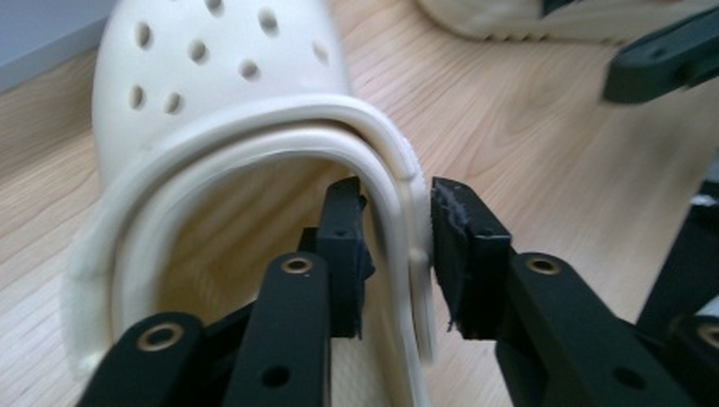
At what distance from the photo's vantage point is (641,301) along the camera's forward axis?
215 mm

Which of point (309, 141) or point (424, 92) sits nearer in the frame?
point (309, 141)

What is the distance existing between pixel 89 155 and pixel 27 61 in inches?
1.98

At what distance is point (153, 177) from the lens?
0.087 metres

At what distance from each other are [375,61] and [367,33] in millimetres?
21

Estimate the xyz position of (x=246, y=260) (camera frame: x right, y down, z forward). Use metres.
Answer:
(-0.049, 0.025, 0.161)

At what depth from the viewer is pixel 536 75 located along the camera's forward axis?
251 mm

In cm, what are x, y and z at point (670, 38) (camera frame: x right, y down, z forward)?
(9.4, -5.0, 11.0)

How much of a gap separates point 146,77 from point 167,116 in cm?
1.7

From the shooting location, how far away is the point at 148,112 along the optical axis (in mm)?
101

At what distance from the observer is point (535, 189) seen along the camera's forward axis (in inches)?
8.73

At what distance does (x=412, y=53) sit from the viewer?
0.231 metres

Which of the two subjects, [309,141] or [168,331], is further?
[309,141]

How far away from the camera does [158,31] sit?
0.108 meters

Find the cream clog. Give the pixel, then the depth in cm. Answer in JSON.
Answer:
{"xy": [229, 94], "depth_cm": 9.9}

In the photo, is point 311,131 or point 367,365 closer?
point 311,131

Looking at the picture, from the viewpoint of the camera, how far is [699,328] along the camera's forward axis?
2.40 inches

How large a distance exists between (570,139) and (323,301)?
23.6 centimetres
